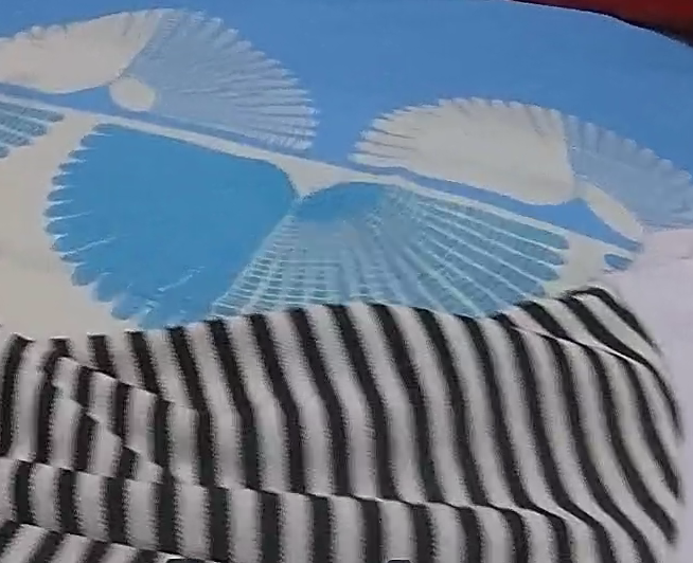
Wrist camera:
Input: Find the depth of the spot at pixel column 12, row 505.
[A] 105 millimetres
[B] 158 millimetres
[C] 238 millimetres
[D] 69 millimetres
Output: [C] 238 millimetres
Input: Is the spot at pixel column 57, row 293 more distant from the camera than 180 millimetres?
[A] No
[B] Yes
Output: [B] Yes
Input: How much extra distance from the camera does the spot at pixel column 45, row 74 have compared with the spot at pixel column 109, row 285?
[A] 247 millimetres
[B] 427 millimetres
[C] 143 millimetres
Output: [C] 143 millimetres
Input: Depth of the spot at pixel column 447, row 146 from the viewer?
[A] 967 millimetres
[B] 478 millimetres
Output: [B] 478 millimetres
